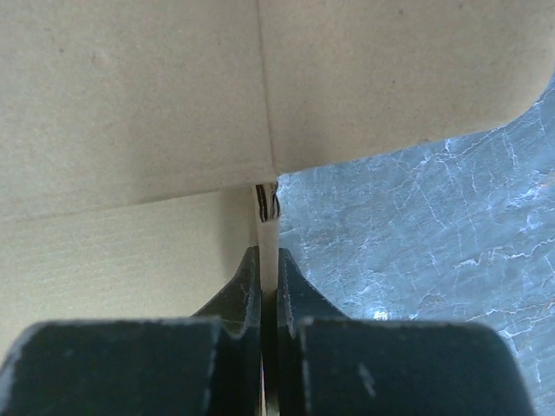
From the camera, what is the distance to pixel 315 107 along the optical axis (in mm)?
80

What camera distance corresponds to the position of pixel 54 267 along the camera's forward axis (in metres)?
0.14

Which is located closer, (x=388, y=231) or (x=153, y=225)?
(x=153, y=225)

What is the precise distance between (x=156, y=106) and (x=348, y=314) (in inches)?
5.89

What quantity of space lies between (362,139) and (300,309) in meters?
0.04

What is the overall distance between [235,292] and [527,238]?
0.596 ft

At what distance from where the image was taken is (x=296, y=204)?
0.514ft

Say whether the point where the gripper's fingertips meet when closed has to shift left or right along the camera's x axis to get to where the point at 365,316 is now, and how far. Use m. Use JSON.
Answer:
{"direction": "right", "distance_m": 0.051}

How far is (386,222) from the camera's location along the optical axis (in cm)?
16.9

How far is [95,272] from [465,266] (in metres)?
0.19

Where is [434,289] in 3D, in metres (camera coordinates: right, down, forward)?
(0.089, 0.046, 0.190)

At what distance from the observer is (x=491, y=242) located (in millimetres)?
186

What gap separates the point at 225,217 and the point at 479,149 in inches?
5.06

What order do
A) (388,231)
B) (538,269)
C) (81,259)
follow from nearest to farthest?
(81,259)
(388,231)
(538,269)

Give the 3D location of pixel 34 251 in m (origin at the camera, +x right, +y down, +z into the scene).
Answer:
(-0.101, 0.018, 0.140)

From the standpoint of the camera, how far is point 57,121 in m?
0.07

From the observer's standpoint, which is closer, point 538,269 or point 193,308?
point 193,308

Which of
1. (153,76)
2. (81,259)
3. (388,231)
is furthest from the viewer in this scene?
(388,231)

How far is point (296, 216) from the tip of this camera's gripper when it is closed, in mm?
23

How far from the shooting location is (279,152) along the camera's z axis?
0.271 feet

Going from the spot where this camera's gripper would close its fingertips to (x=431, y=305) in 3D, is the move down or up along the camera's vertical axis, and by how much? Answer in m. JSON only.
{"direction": "down", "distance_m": 0.035}

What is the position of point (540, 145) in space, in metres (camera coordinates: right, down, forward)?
(0.136, -0.033, 0.172)

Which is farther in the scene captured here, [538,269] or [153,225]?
[538,269]

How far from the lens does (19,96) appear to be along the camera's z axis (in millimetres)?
71

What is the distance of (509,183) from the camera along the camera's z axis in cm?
17.6

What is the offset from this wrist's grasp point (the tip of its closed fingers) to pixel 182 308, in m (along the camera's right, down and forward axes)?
(-0.043, 0.027, 0.013)
